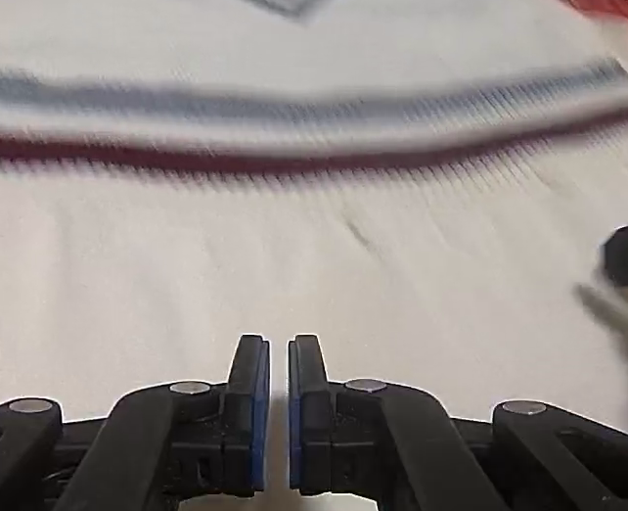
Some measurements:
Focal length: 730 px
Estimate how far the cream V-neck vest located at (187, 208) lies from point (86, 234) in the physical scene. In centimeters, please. My estimate is 3.3 cm.
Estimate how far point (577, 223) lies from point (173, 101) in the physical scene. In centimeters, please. My estimate is 16.0 cm.
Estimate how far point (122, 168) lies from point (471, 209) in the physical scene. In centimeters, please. My estimate is 12.3 cm.
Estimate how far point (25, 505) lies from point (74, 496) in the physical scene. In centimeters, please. My estimate is 1.2 cm.
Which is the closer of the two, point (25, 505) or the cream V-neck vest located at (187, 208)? Point (25, 505) is in front.
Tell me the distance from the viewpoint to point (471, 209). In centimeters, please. Its depth is about 26.0 cm.
